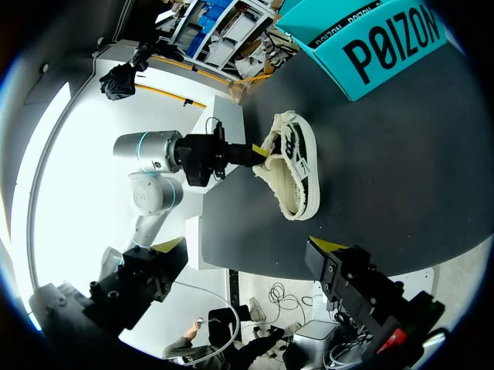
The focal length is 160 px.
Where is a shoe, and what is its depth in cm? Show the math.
Position in the image: (282, 175)
Endpoints: (253, 168), (316, 164)
Apparent span = sqrt((316 - 253)**2 + (168 - 164)**2) = 63 px
True span ~ 13.4 cm
Distance from the camera = focal length * true span / apparent span = 160 * 13.4 / 63 = 34.0 cm
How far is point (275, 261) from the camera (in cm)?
36.2
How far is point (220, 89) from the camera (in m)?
2.105
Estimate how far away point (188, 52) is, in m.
1.633
